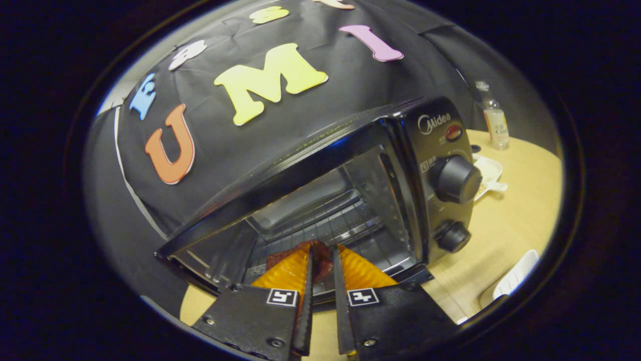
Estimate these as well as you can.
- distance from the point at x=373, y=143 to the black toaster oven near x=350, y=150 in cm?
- 1.4 cm
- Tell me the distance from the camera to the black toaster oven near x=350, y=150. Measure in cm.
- 8.0 cm
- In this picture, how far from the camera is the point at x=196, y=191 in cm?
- 46.8 cm
